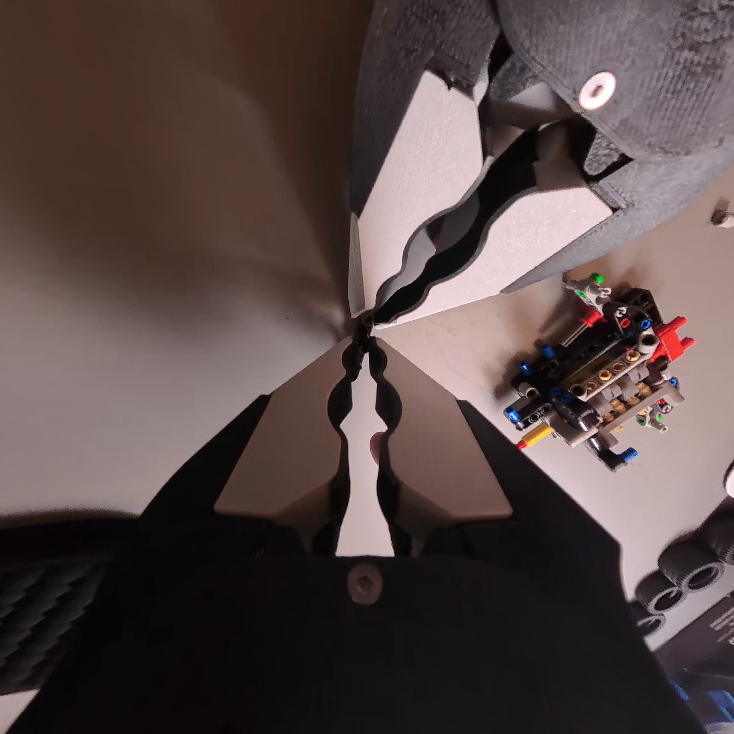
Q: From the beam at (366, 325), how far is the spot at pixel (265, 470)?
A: 0.101 metres
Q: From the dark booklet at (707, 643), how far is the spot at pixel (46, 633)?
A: 0.603 metres
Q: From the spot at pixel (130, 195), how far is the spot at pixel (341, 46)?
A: 0.106 metres
